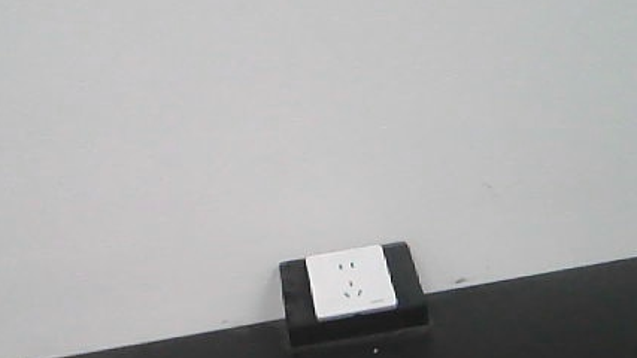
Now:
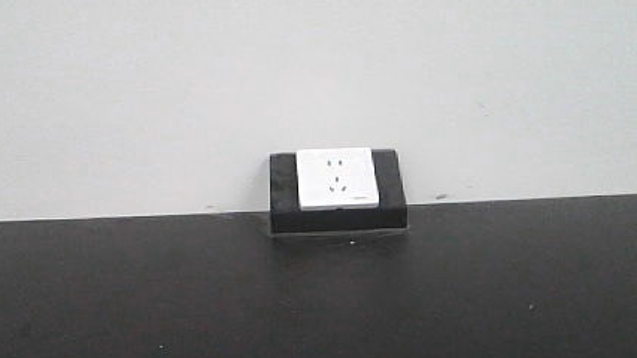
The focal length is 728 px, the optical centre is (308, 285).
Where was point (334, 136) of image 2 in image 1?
[342, 236]
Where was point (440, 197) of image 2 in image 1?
[459, 282]
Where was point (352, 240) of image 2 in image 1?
[376, 348]
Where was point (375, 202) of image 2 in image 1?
[393, 303]
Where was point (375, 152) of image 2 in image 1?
[386, 248]
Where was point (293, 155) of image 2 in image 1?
[302, 262]
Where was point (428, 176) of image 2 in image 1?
[444, 262]
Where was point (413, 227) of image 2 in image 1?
[436, 321]
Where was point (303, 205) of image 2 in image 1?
[319, 315]
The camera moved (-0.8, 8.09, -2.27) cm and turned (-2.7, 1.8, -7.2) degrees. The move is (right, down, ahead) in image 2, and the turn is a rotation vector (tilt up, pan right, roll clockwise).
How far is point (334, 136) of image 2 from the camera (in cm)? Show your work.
Match in image 1: (342, 236)
Lens distortion: small
Without the rotation = (342, 236) rotated by (2.7, -1.8, 7.2) degrees = (327, 205)
Parallax in y = 205 − 136 = 69 px
Pixels from centre = 205 − 285 = -80 px
Depth = (focal length × move down − pixels from centre × move ahead) / parallax = (728 × 8.09 − (-80) × (-2.27)) / 69 = (5889.52 − 181.6) / 69 = 5707.92 / 69 = 82.7 cm
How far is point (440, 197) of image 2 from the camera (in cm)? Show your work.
Match in image 1: (459, 282)
Lens distortion: small
Without the rotation = (459, 282) rotated by (2.7, -1.8, 7.2) degrees = (437, 265)
Parallax in y = 265 − 197 = 68 px
Pixels from centre = 265 − 285 = -20 px
Depth = (focal length × move down − pixels from centre × move ahead) / parallax = (728 × 8.09 − (-20) × (-2.27)) / 68 = (5889.52 − 45.4) / 68 = 5844.12 / 68 = 85.9 cm
